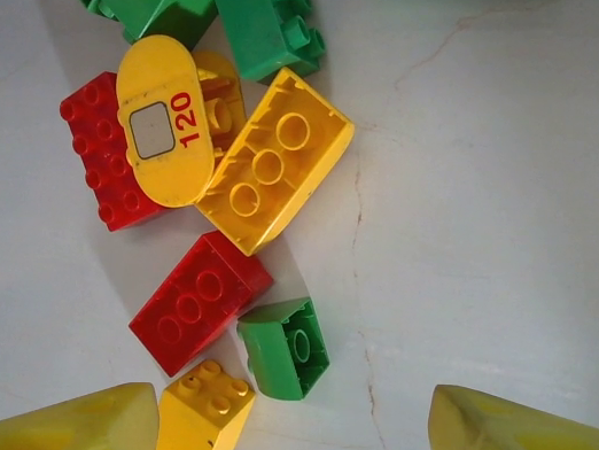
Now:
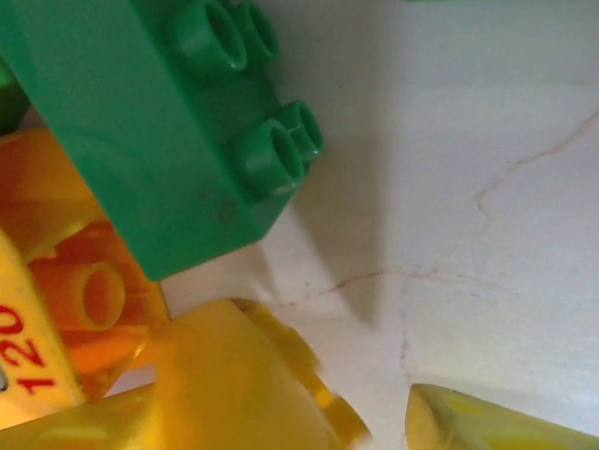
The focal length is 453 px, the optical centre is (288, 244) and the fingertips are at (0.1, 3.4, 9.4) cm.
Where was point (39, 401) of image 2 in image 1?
[188, 151]
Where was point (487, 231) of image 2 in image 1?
[399, 102]
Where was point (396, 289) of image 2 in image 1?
[355, 137]
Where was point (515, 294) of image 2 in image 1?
[414, 139]
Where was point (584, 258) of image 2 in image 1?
[445, 118]
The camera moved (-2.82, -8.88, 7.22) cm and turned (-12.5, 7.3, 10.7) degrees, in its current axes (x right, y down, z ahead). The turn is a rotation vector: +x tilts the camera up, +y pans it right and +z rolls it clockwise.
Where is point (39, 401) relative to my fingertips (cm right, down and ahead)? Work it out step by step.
In image 1: (188, 151)
Lens distortion: small
With the camera's turn undone = (188, 151) rotated by (12.5, -7.3, -10.7) degrees = (89, 64)
Parallax in y = 64 - 401 = -337 px
Pixels from centre = 64 - 244 = -180 px
Depth = (focal length · move down - pixels from centre · move ahead) / parallax = (453 · (-8.88) - (-180) · 7.22) / (-337) = (-4022.64 - (-1299.6)) / (-337) = -2723.04 / (-337) = 8.1 cm
Right of the camera = (x - centre x) · depth / focal length = (39 - 288) · 8.1 / 453 = -4.5 cm
Down from the camera = (y - centre y) · depth / focal length = (401 - 244) · 8.1 / 453 = 2.8 cm
Offset = (right, down, depth) - fingertips = (-4.5, 2.8, 8.1) - (0.1, 3.4, 9.4) = (-4.6, -0.6, -1.3) cm
Is that point where the fingertips would close? maybe
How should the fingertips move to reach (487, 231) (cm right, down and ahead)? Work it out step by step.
In image 1: (399, 102)
Lens distortion: small
With the camera's turn undone = (399, 102) rotated by (12.5, -7.3, -10.7) degrees = (308, -27)
Parallax in y = -27 - 231 = -258 px
Pixels from centre = -27 - 244 = -271 px
Depth = (focal length · move down - pixels from centre · move ahead) / parallax = (453 · (-8.88) - (-271) · 7.22) / (-258) = (-4022.64 - (-1956.62)) / (-258) = -2066.02 / (-258) = 8.0 cm
Right of the camera = (x - centre x) · depth / focal length = (487 - 288) · 8.0 / 453 = 3.5 cm
Down from the camera = (y - centre y) · depth / focal length = (231 - 244) · 8.0 / 453 = -0.2 cm
Offset = (right, down, depth) - fingertips = (3.5, -0.2, 8.0) - (0.1, 3.4, 9.4) = (3.4, -3.6, -1.4) cm
Is that point where the fingertips would close? no
